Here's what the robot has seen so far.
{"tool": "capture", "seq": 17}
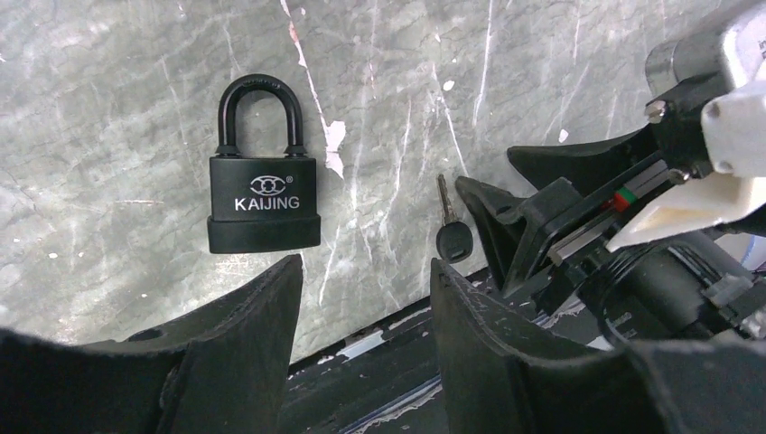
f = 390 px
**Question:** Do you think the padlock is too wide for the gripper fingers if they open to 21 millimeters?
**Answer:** Yes

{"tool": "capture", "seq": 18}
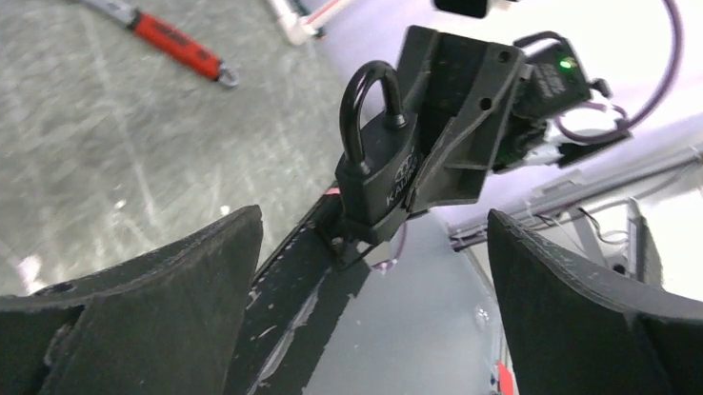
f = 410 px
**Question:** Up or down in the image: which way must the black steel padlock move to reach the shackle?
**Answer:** Up

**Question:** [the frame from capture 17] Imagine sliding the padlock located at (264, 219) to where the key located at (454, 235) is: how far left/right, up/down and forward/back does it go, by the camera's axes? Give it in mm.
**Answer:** Right: 109 millimeters; down: 11 millimeters; forward: 75 millimeters

